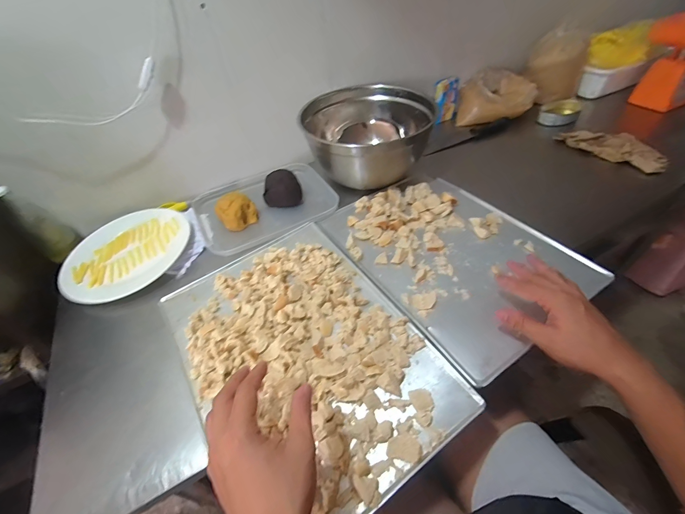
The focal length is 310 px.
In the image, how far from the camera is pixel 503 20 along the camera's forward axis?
4.097 ft

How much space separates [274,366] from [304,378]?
1.87 inches

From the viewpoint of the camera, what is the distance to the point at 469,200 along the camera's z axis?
723 mm

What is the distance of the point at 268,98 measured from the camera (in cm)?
72.3

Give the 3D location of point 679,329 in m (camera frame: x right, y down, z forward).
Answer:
(1.431, 0.307, 1.322)

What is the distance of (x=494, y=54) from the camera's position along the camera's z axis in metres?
1.38

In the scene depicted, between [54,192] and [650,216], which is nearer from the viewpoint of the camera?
[54,192]

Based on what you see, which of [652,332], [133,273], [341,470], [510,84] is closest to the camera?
[341,470]

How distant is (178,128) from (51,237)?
359 mm

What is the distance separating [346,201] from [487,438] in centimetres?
56.3

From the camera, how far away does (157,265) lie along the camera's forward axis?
2.081ft

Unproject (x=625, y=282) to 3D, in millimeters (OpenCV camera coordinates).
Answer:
(1298, 116, 1431)

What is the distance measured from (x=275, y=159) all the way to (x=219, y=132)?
139 millimetres

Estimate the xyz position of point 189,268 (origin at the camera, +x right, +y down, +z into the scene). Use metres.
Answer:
(-0.312, 0.023, 0.635)

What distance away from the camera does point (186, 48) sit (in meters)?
0.62

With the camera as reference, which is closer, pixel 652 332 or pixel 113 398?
pixel 113 398

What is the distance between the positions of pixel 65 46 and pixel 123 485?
71.9cm

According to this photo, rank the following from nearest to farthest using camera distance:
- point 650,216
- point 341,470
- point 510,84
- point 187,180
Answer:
point 341,470
point 187,180
point 510,84
point 650,216

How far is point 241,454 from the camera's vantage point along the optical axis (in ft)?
0.83

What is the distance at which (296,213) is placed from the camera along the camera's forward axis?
2.413ft

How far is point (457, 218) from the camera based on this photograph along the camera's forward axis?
2.114 feet

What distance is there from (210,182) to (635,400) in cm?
86.4

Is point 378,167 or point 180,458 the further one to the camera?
point 378,167
